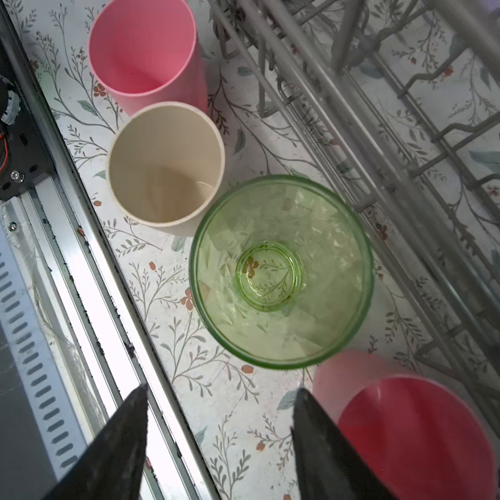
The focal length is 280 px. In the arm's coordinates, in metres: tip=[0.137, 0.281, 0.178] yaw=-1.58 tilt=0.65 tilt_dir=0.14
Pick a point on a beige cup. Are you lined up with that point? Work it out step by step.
Beige cup: pixel (166, 150)
Spot straight below the gripper: (244, 339)
Gap right in the image ≈ -0.059 m
Gap up in the image ≈ 0.142 m
Image right, in the arm's axes = (cos(yaw), sin(yaw)) = (cos(-1.58), sin(-1.58)) = (-0.009, -1.000)
Image up, in the arm's axes = (-sin(yaw), cos(yaw)) = (1.000, -0.009)
Move = gap right × image right + gap up × image up = -0.059 × (-0.009, -1.000) + 0.142 × (1.000, -0.009) = (0.143, 0.058) m
Goal = tip + move = (0.137, 0.281) + (0.143, 0.058) = (0.280, 0.339) m
Length of the move = √(0.143² + 0.058²) = 0.154 m
Lined up (within 0.02 m)? 0.154 ≥ 0.02, so no
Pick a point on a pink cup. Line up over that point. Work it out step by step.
Pink cup: pixel (144, 49)
Spot straight below the gripper: (244, 339)
Gap right in the image ≈ -0.079 m
Gap up in the image ≈ 0.223 m
Image right, in the arm's axes = (cos(yaw), sin(yaw)) = (cos(-1.58), sin(-1.58)) = (-0.009, -1.000)
Image up, in the arm's axes = (-sin(yaw), cos(yaw)) = (1.000, -0.009)
Move = gap right × image right + gap up × image up = -0.079 × (-0.009, -1.000) + 0.223 × (1.000, -0.009) = (0.224, 0.077) m
Goal = tip + move = (0.137, 0.281) + (0.224, 0.077) = (0.361, 0.358) m
Length of the move = √(0.224² + 0.077²) = 0.237 m
Lined up already (within 0.02 m)? 0.237 ≥ 0.02, so no
